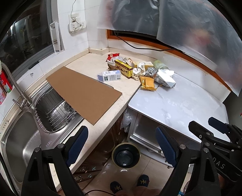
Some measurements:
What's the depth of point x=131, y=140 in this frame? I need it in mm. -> 744
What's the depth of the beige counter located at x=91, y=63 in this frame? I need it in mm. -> 551
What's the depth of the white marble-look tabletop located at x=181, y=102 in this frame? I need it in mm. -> 352
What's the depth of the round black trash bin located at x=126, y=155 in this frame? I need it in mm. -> 814
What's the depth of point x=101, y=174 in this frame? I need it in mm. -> 720
